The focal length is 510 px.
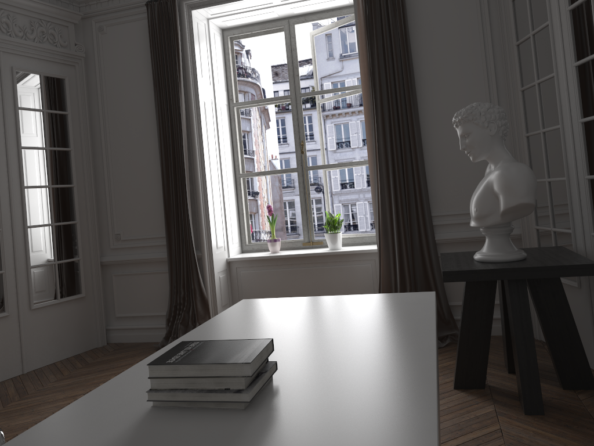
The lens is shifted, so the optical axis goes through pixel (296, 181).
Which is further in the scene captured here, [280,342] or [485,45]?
[485,45]

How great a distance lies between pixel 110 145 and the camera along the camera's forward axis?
4912 millimetres

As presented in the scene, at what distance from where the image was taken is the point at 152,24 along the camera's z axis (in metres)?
4.69

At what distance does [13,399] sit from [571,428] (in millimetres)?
3480

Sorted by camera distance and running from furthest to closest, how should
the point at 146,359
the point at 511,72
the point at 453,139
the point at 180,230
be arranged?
1. the point at 180,230
2. the point at 453,139
3. the point at 511,72
4. the point at 146,359

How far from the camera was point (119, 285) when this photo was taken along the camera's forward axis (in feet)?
16.0

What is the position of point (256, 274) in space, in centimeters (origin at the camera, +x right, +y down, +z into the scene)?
(-38, 89, 489)

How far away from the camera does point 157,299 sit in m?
4.77

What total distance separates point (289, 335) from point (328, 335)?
0.44 feet

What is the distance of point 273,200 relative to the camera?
8.06 meters

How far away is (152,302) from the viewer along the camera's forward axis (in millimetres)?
4778

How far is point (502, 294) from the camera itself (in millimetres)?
3103

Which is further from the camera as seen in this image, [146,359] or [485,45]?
[485,45]

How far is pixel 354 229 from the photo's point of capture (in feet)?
25.8

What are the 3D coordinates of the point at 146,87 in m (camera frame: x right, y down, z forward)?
(-1.41, -0.88, 4.81)

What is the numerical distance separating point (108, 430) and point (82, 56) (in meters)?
4.43

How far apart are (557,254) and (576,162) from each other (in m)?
0.59

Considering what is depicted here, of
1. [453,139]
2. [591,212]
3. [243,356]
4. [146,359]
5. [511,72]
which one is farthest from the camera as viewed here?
[453,139]

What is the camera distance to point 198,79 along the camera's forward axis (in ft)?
15.4

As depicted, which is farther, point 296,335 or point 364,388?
point 296,335

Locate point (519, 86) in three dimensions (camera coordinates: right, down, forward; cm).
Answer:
(162, -69, 372)

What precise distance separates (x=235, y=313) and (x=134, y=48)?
3.48 metres

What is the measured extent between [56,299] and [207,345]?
366 centimetres
